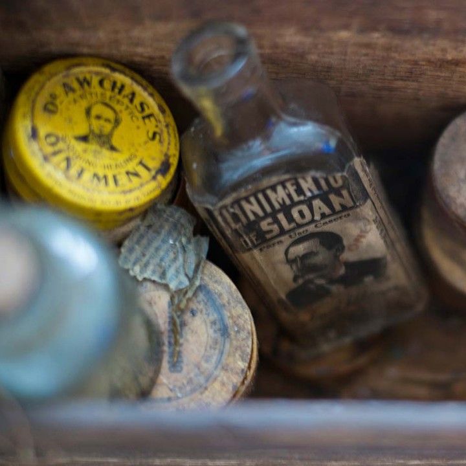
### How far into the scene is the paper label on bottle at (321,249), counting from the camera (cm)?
39.5 cm

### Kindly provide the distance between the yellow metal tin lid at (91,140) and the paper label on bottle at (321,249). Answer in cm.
9.6 cm

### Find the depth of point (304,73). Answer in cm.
40.1 cm

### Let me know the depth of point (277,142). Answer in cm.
35.4 cm

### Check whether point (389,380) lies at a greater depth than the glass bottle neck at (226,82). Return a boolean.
true

